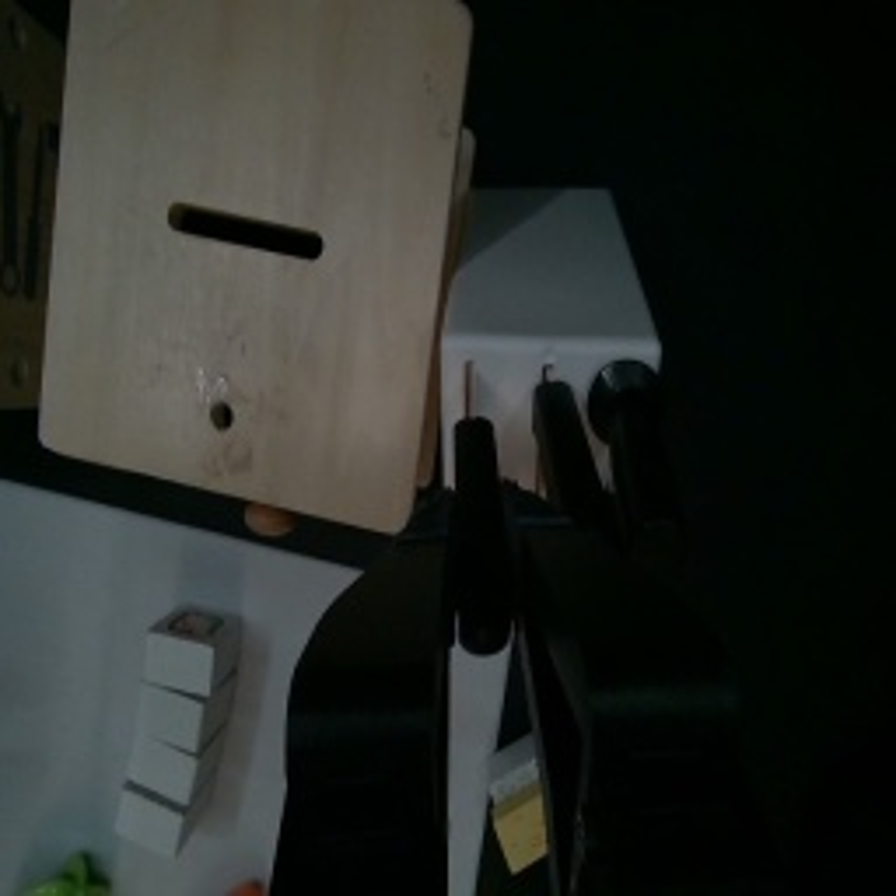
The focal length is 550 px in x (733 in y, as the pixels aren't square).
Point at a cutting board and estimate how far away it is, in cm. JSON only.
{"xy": [253, 201], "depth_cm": 19.8}
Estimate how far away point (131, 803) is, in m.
0.292
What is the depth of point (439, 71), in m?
0.190
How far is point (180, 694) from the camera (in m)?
0.287
